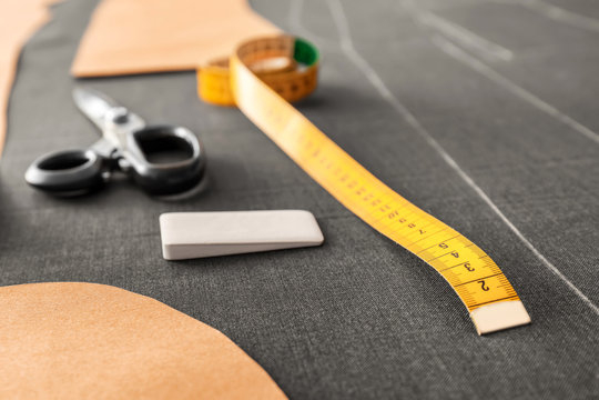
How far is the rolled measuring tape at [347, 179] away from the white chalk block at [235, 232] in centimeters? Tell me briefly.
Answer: Somewhere around 7.8 cm.
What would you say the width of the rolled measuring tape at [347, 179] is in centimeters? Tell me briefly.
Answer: I'd say 2.2 cm.
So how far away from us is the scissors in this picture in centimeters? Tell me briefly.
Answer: 41.9 cm, roughly.
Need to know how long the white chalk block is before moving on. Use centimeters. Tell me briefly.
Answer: About 7.5 cm.
